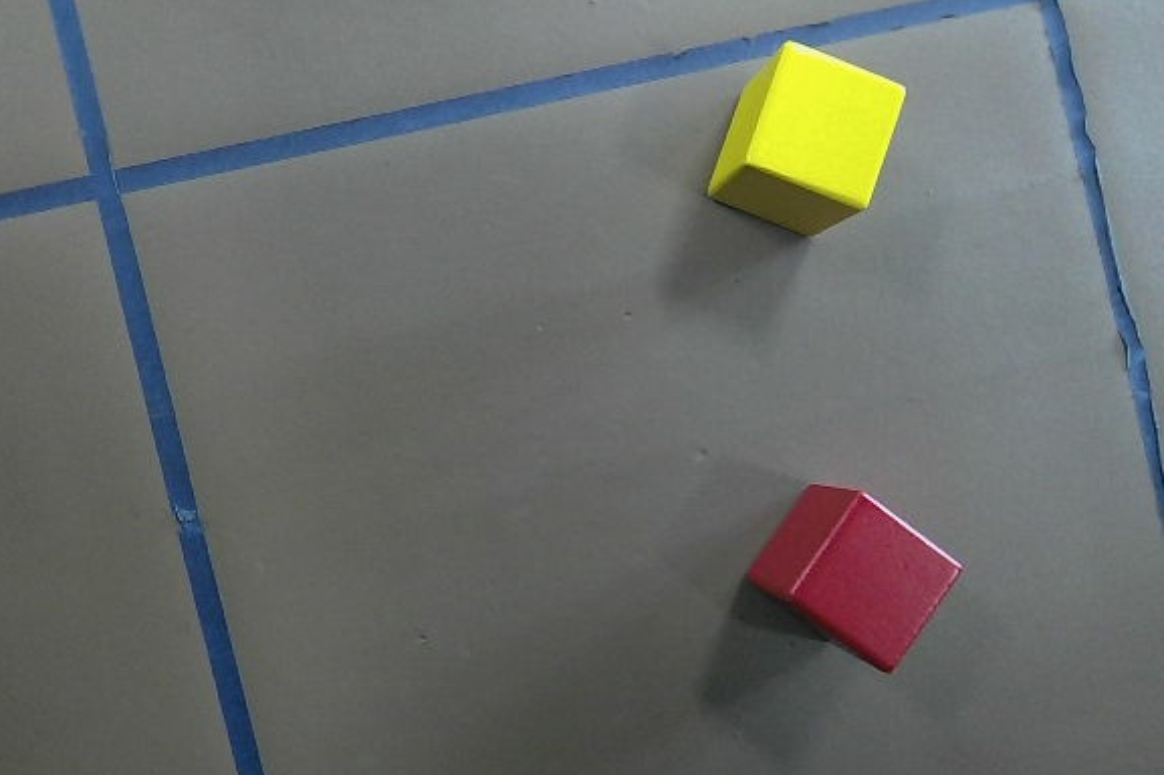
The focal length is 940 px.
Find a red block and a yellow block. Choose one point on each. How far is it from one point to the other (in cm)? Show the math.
Red block: at (844, 558), depth: about 34.0 cm
Yellow block: at (803, 154), depth: about 34.0 cm
Offset across the image: about 14.7 cm
Depth offset = 34.0 - 34.0 = 0.0 cm
Distance = sqrt(offset across the image^2 + depth offset^2) = sqrt(14.7^2 + 0.0^2) = 14.7 cm
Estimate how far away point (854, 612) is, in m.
0.34
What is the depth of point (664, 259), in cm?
38.5
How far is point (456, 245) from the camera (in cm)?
37.7
